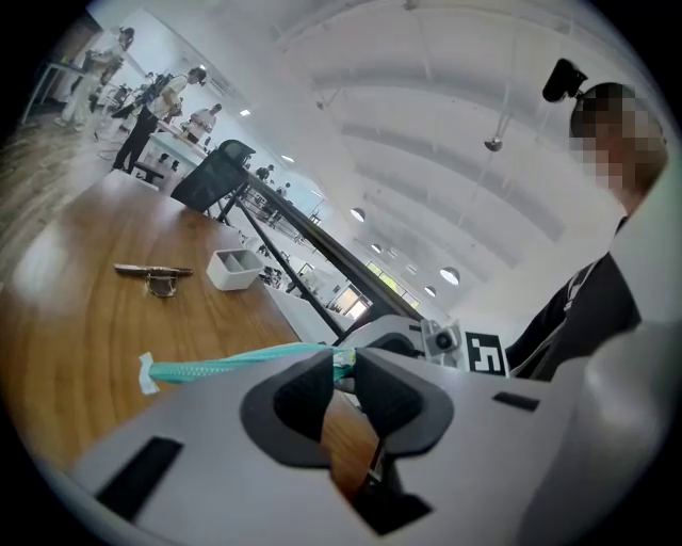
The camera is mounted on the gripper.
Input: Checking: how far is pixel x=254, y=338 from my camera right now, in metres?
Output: 0.315 m
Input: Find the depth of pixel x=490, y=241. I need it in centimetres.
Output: 289.3 cm
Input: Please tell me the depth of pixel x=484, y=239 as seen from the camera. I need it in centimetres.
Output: 303.3 cm
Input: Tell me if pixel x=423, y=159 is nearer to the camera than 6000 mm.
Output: yes
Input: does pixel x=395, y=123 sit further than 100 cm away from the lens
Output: yes
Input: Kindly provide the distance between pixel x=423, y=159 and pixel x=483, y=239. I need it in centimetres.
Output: 230.9 cm
